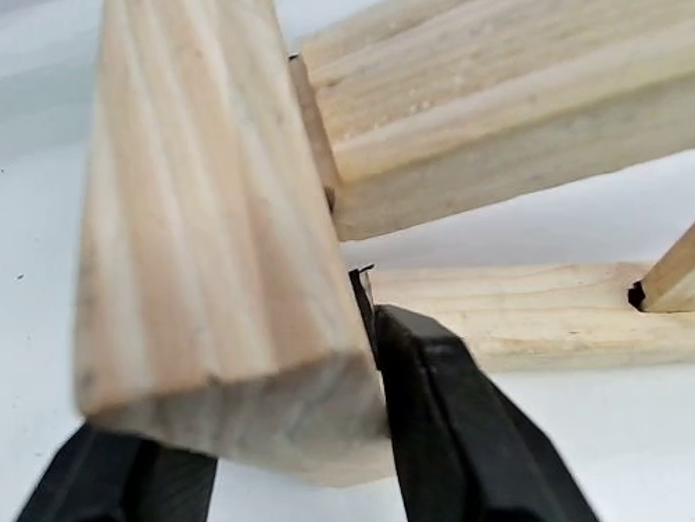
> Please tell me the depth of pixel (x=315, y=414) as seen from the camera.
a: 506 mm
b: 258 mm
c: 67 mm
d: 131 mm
c
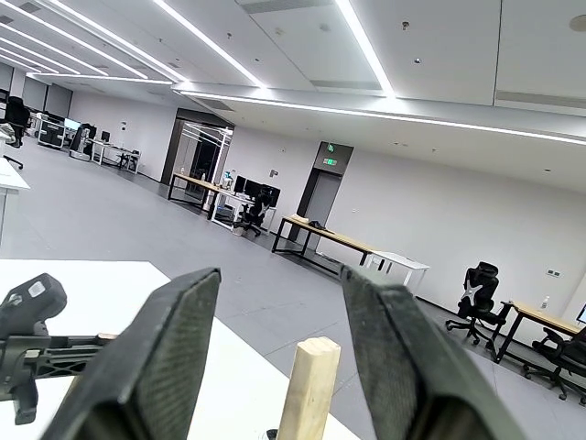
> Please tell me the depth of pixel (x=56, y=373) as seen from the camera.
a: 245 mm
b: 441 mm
a
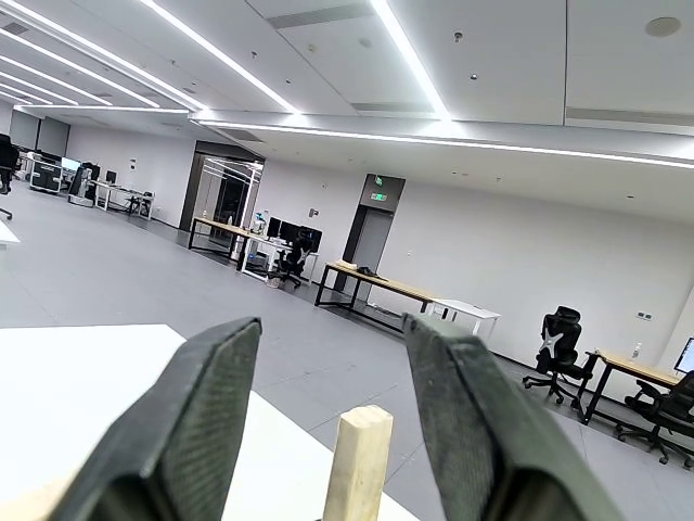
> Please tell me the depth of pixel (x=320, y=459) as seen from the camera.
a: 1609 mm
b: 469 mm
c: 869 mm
b
